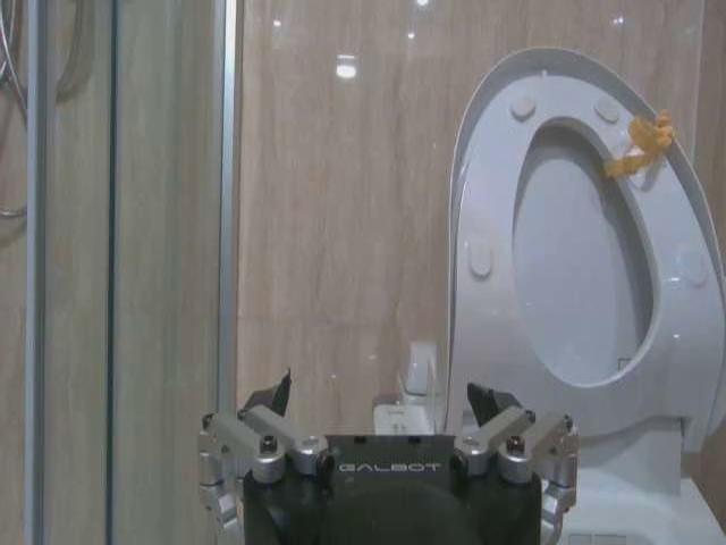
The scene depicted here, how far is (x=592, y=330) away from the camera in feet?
1.84

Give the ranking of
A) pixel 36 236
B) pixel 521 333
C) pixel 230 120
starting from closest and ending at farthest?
pixel 36 236, pixel 521 333, pixel 230 120

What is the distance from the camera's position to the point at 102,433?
0.45 m

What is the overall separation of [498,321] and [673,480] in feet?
1.03

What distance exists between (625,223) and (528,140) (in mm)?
177

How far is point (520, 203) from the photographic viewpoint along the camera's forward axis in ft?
1.90

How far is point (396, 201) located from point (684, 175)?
483 mm

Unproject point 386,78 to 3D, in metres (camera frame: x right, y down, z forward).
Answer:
(0.044, -0.339, 0.814)

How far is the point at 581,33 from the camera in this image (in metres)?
0.85

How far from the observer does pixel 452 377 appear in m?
0.49

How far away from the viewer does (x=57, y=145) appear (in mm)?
335

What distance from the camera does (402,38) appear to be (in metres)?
0.82

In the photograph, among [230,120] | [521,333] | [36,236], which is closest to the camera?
[36,236]

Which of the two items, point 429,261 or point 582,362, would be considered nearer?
point 582,362

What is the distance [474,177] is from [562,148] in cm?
17.1

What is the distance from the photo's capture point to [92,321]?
40.0 cm

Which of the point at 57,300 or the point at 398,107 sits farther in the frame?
the point at 398,107

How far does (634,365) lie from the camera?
1.642 ft

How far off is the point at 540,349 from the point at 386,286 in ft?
1.10

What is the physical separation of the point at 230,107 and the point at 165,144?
0.643ft

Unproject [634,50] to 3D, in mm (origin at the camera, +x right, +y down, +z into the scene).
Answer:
(634, -412, 859)

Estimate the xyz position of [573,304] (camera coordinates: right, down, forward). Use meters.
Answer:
(0.321, 0.026, 0.567)

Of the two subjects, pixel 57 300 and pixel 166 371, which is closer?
pixel 57 300
